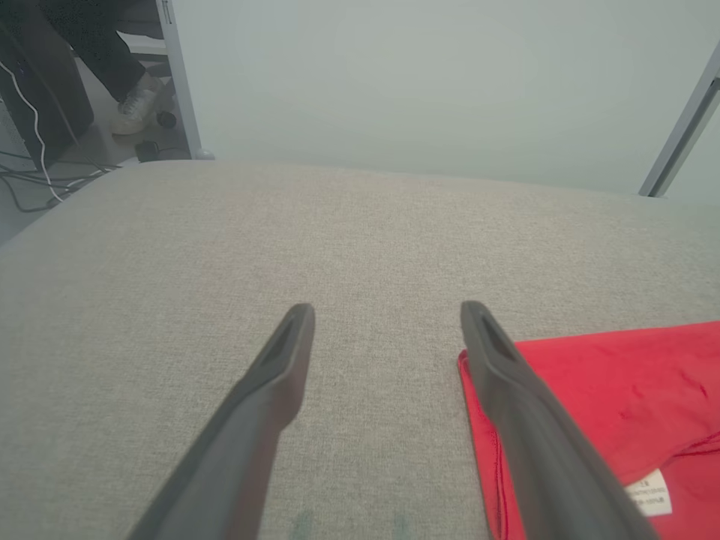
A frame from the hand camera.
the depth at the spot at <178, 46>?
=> Depth: 689 mm.
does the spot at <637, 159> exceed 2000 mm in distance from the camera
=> no
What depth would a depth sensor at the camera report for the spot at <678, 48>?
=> Maybe 604 mm.
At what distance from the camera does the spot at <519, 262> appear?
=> Somewhere near 322 mm.
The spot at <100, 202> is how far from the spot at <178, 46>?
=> Close to 443 mm.
